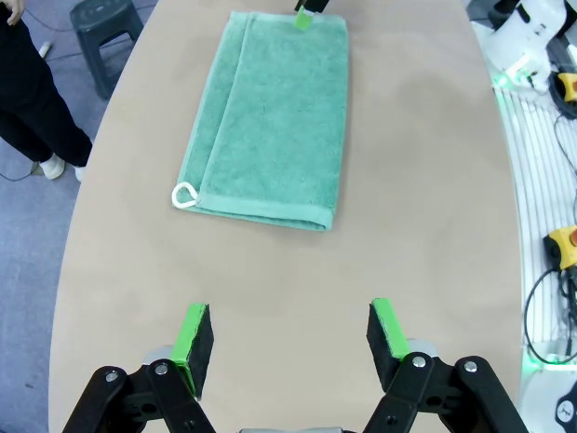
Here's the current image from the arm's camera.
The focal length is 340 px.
[request] Is point (214, 299) more in the foreground than the towel seen at (267, 122)?
[reply] yep
[request] Who's farther from the camera here, point (510, 68) or point (114, 349)?
[reply] point (510, 68)
[request] Estimate the true distance between point (556, 378) and the towel seen at (267, 122). (Unit: m)
[reply] 0.653 meters
[request] What's the 3D distance point (214, 299) to point (510, 68) (m)?
[reply] 0.837 meters
[request] Is the distance from the camera to point (0, 287) smaller than the distance from the camera to point (559, 108)?
[reply] nope
[request] What is the direct line distance between point (20, 293) and point (114, 349) (m)?
[reply] 1.266 meters
